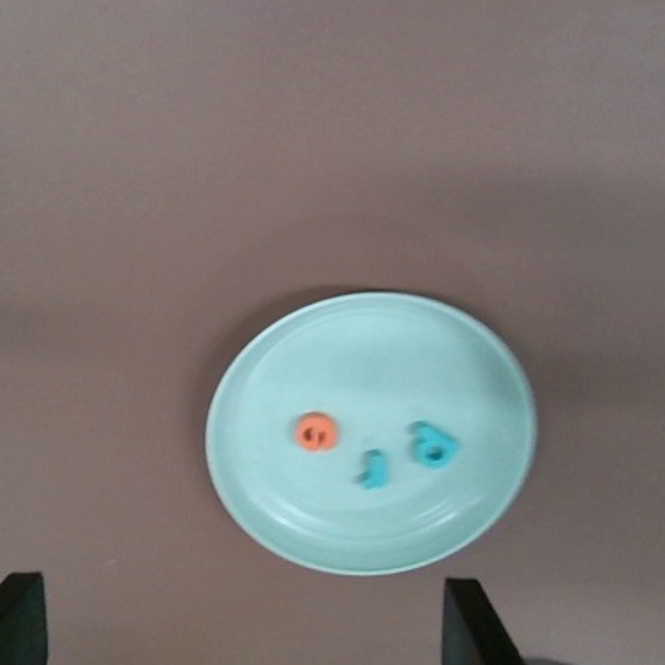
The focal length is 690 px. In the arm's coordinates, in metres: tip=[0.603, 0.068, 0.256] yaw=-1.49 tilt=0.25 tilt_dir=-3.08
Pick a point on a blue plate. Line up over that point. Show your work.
Blue plate: at (425, 396)
Going straight down, the gripper lands at: (273, 290)
Error right in the picture ≈ 0.093 m
Error up in the picture ≈ -0.069 m
Picture right, in the arm's axes = (cos(yaw), sin(yaw)) = (cos(-1.49), sin(-1.49)) = (0.081, -0.997)
Picture up, in the arm's axes = (-sin(yaw), cos(yaw)) = (0.997, 0.081)
Move = error right * picture right + error up * picture up = 0.093 * (0.081, -0.997) + (-0.069) * (0.997, 0.081) = (-0.061, -0.098) m
New position = tip + move = (0.603, 0.068) + (-0.061, -0.098) = (0.542, -0.030) m
Distance to move = sqrt((-0.061)^2 + (-0.098)^2) = 0.115 m
Lined up already (within 0.02 m)? 0.115 >= 0.02, so no
